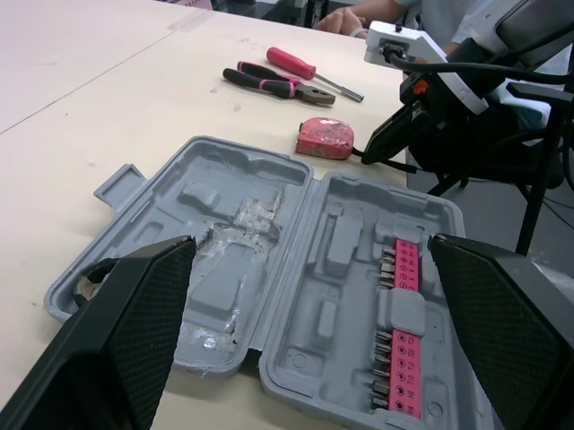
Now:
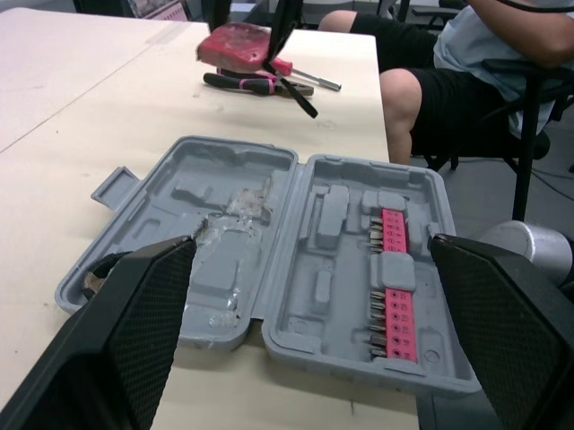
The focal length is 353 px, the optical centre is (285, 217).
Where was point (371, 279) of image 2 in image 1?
[379, 316]
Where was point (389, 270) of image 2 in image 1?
[399, 309]
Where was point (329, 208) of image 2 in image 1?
[341, 232]
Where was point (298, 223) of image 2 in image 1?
[307, 246]
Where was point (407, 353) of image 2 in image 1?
[411, 406]
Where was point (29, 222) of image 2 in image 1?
[27, 211]
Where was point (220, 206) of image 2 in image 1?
[227, 216]
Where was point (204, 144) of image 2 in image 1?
[218, 147]
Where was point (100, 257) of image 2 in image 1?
[97, 261]
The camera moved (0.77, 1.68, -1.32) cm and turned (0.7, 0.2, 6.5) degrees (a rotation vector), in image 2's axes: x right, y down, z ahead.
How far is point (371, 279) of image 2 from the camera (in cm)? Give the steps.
Same point in image 1: (379, 316)
Lens distortion: small
Corrected for the turn = (379, 316) rotated by (-0.7, -0.2, -6.5) degrees = (389, 309)
Disparity in y = 309 − 279 = 30 px
Pixels from centre = 309 − 217 = 92 px
Depth = (focal length × move down − pixels from centre × move ahead) / disparity = (353 × 1.68 − 92 × (-1.32)) / 30 = (593.04 − (-121.44)) / 30 = 714.48 / 30 = 23.8 cm
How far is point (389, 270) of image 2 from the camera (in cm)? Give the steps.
Same point in image 1: (399, 309)
Lens distortion: small
Corrected for the turn = (399, 309) rotated by (-0.7, -0.2, -6.5) degrees = (408, 300)
Disparity in y = 300 − 270 = 30 px
Pixels from centre = 300 − 217 = 83 px
Depth = (focal length × move down − pixels from centre × move ahead) / disparity = (353 × 1.68 − 83 × (-1.32)) / 30 = (593.04 − (-109.56)) / 30 = 702.6 / 30 = 23.4 cm
